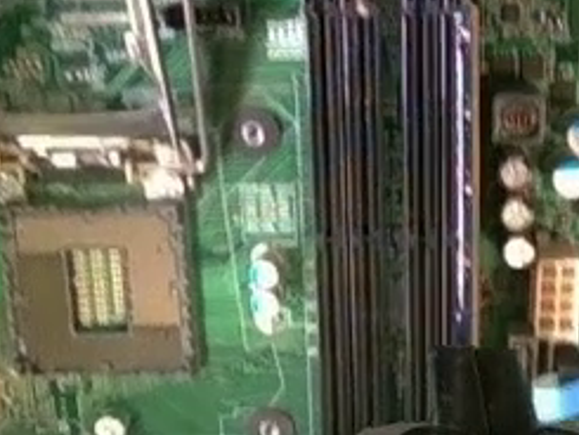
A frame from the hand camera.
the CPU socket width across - 41 millimeters
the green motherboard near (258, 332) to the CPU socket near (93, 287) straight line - 40 millimeters
